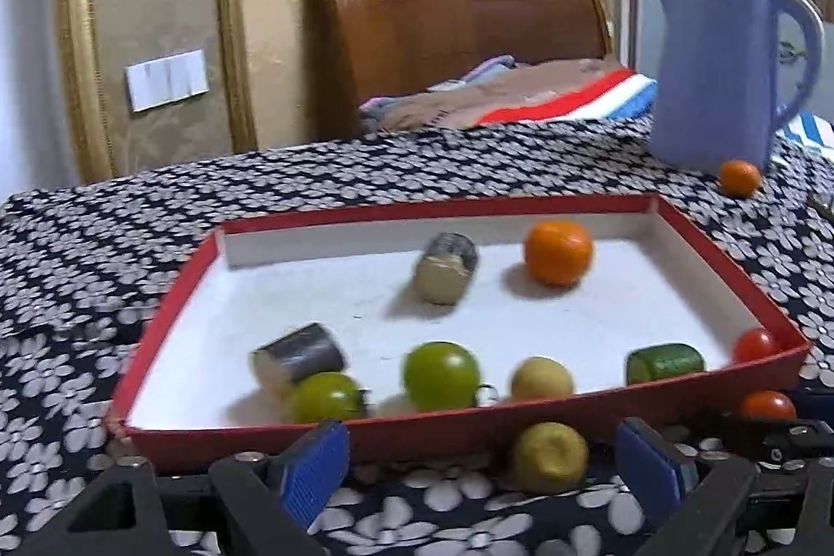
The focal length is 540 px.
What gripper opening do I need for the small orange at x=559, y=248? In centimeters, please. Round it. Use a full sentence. To grasp the small orange at x=559, y=248, the gripper must open about 4 cm.
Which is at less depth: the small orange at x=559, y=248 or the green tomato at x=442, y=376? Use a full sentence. Of the small orange at x=559, y=248 and the green tomato at x=442, y=376, the lower depth value goes to the green tomato.
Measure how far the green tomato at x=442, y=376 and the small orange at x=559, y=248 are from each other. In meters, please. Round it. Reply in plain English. Straight-line distance, the green tomato at x=442, y=376 to the small orange at x=559, y=248: 0.13 m.
